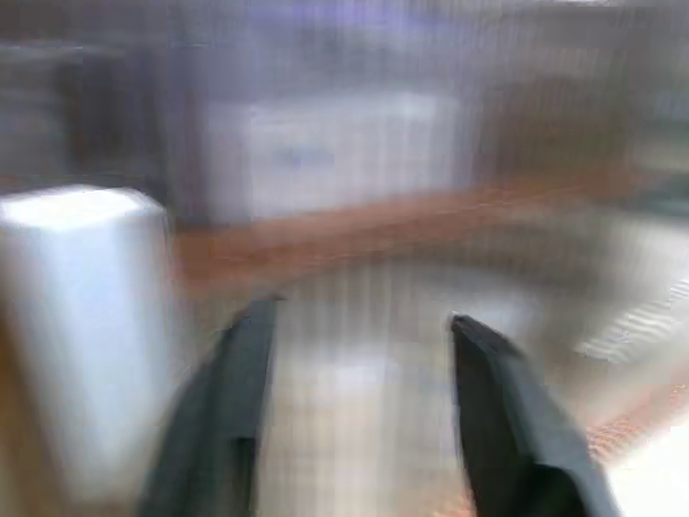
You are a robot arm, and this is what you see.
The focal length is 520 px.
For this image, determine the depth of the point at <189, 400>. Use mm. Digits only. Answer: 77
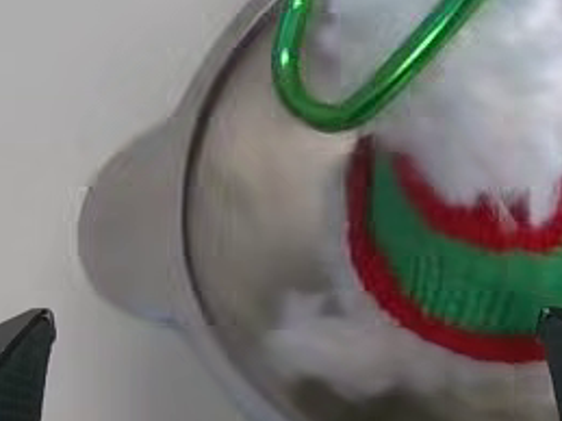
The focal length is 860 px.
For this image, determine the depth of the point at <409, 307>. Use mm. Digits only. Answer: 172
